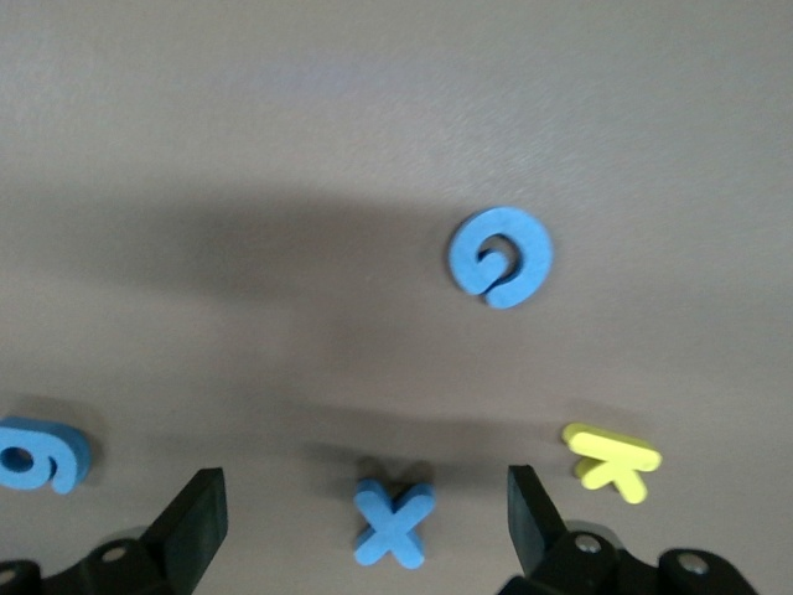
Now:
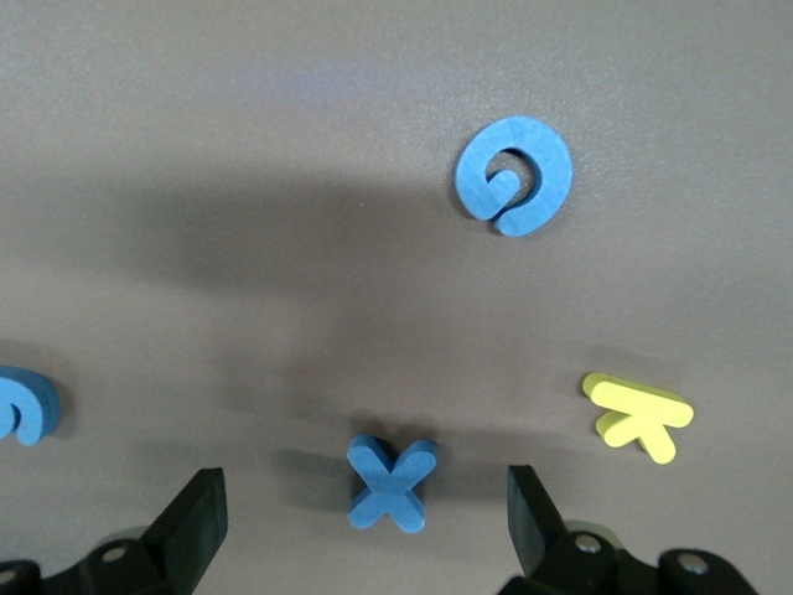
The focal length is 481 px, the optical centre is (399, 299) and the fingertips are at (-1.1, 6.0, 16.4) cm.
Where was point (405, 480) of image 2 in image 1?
[407, 521]
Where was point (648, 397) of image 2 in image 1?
[621, 445]
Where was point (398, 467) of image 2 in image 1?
[400, 509]
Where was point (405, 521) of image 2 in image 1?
[406, 557]
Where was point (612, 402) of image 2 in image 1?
[589, 449]
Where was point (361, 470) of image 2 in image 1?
[366, 511]
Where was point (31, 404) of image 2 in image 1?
[66, 455]
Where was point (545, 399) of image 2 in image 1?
[530, 446]
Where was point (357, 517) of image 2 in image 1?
[363, 554]
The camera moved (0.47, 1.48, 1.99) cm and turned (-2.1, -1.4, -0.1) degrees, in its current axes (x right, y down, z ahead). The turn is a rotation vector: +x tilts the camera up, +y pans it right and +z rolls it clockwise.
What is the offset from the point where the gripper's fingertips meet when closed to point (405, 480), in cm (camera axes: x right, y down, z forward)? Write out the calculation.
In image 1: (407, 521)
Lens distortion: small
Without the rotation = (407, 521) rotated by (2.1, 1.4, 0.1) degrees = (418, 500)
Shift in y = 500 - 480 = 20 px
Pixels from centre = 500 - 299 = 201 px
Depth = (focal length * move down - pixels from centre * move ahead) / shift = (481 * 1.48 - 201 * 1.99) / 20 = (711.88 - 399.99) / 20 = 311.89 / 20 = 15.6 cm
Right of the camera = (x - centre x) * depth / focal length = (405 - 399) * 15.6 / 481 = 0.2 cm
Down from the camera = (y - centre y) * depth / focal length = (480 - 299) * 15.6 / 481 = 5.9 cm
Offset = (right, down, depth) - fingertips = (0.2, 5.9, 15.6) - (-1.1, 6.0, 16.4) = (1.3, -0.1, -0.8) cm
Is that point where the fingertips would close? yes
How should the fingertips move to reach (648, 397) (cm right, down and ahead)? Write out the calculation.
In image 1: (621, 445)
Lens distortion: small
Without the rotation = (621, 445) rotated by (2.1, 1.4, 0.1) degrees = (633, 428)
Shift in y = 428 - 397 = 31 px
Pixels from centre = 428 - 299 = 129 px
Depth = (focal length * move down - pixels from centre * move ahead) / shift = (481 * 1.48 - 129 * 1.99) / 31 = (711.88 - 256.71) / 31 = 455.17 / 31 = 14.7 cm
Right of the camera = (x - centre x) * depth / focal length = (648 - 399) * 14.7 / 481 = 7.6 cm
Down from the camera = (y - centre y) * depth / focal length = (397 - 299) * 14.7 / 481 = 3.0 cm
Offset = (right, down, depth) - fingertips = (7.6, 3.0, 14.7) - (-1.1, 6.0, 16.4) = (8.7, -3.0, -1.7) cm
Is that point where the fingertips would close? no
